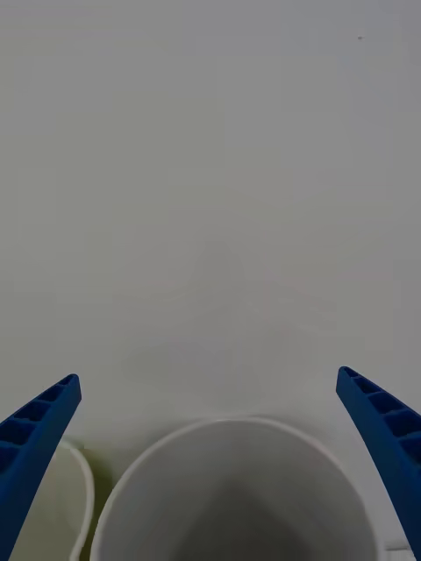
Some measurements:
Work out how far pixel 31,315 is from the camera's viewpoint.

315 mm

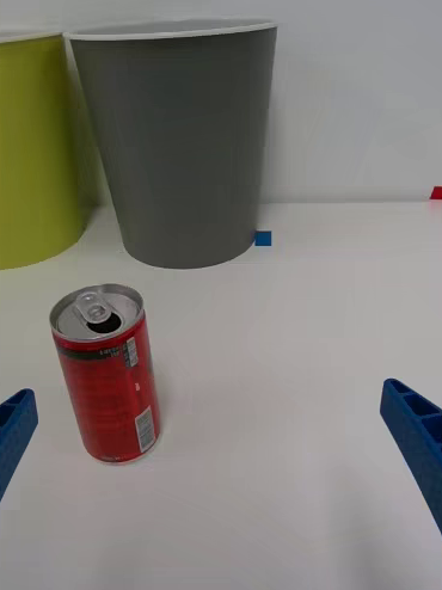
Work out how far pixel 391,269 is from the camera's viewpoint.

482 mm

